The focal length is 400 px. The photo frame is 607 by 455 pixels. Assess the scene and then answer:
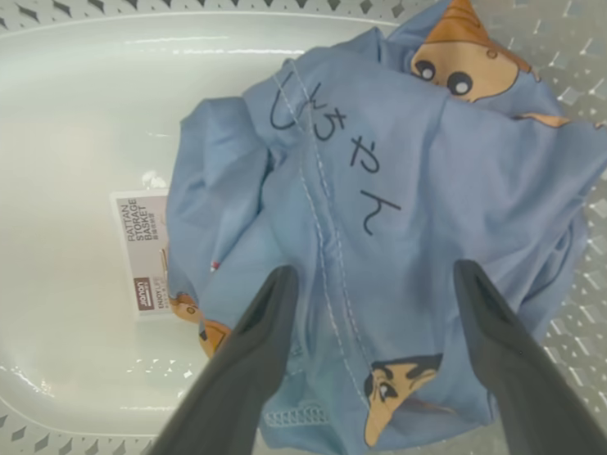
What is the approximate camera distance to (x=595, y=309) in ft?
0.388

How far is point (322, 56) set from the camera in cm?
11.5

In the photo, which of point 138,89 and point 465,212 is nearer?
point 465,212

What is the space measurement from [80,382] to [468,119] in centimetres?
19.1

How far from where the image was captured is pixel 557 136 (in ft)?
0.339

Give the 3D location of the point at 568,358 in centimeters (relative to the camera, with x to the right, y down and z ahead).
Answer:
(9.5, 4.8, 13.1)

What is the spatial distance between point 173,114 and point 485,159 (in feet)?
0.399

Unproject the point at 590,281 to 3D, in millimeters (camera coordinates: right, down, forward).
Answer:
(95, 18, 120)

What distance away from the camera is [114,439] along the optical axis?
171 mm

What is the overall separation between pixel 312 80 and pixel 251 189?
35 millimetres

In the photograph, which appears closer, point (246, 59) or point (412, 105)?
point (412, 105)

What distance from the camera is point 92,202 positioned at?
0.579 feet

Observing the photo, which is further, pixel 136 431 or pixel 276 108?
pixel 136 431

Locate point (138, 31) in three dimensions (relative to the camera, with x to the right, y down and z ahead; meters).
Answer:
(-0.060, -0.073, 0.157)

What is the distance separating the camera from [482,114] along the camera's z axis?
0.103m

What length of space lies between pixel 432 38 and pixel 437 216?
59 millimetres

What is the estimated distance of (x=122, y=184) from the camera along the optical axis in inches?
6.89

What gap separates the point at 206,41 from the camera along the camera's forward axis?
0.159 metres

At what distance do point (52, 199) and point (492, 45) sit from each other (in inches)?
6.83

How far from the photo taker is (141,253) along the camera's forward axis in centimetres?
18.4

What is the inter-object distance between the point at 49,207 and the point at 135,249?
0.036 metres
